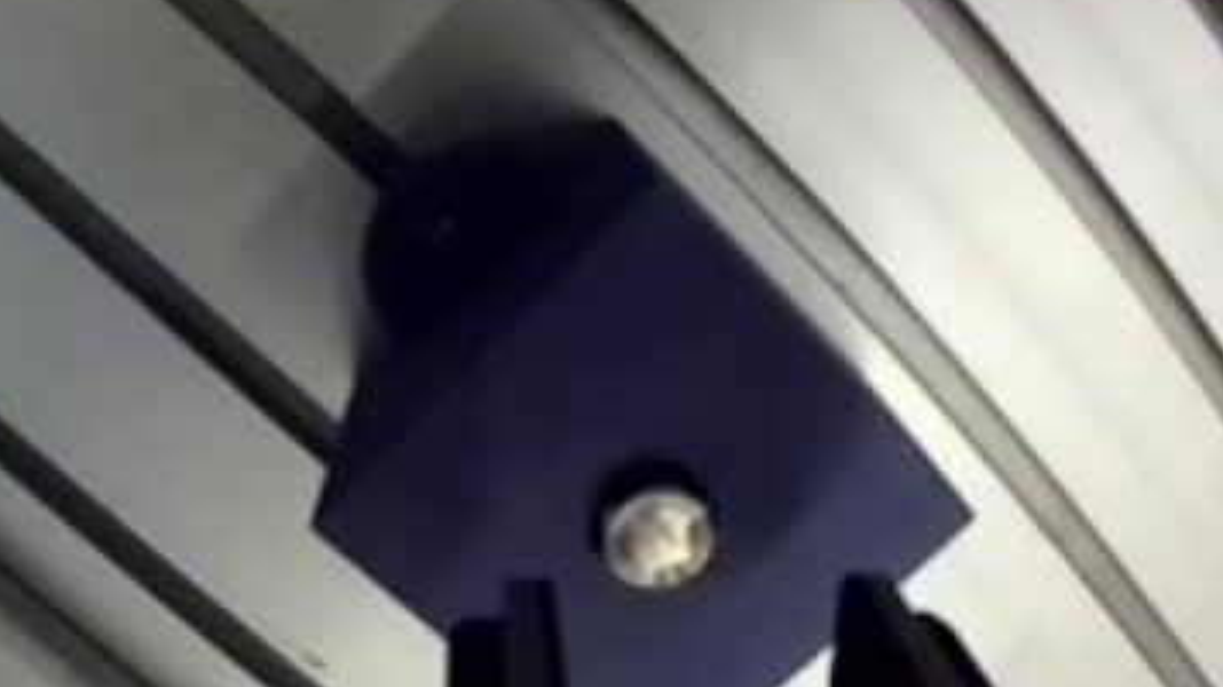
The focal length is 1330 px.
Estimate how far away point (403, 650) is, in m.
0.289
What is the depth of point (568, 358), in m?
0.191
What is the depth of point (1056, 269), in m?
0.252
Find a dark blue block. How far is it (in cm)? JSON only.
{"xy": [599, 348], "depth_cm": 19.0}
